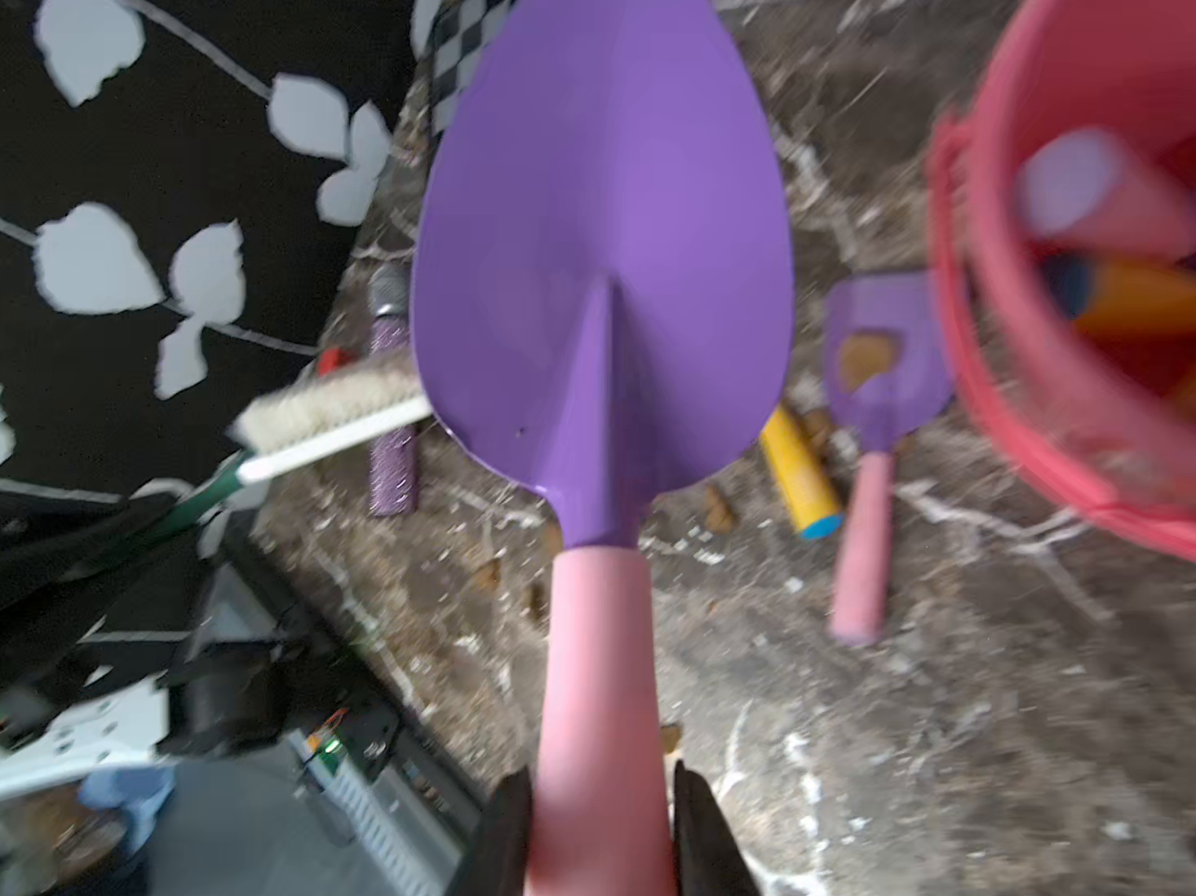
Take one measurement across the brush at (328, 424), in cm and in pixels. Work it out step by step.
Real size ≈ 3.1 cm
Opposite edges: (312, 381), (338, 451)
Size in pixels = √((338 - 312)² + (451 - 381)²) = 75 px
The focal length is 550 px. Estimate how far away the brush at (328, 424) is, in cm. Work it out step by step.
Distance = focal length · real size / size in pixels = 550 · 3.1 / 75 = 22.7 cm
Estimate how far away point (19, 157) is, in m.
0.480
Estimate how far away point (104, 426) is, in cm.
59.5
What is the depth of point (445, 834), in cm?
46.5
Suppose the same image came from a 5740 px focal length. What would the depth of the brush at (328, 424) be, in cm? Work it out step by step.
Distance = focal length · real size / size in pixels = 5740 · 3.1 / 75 = 237.3 cm
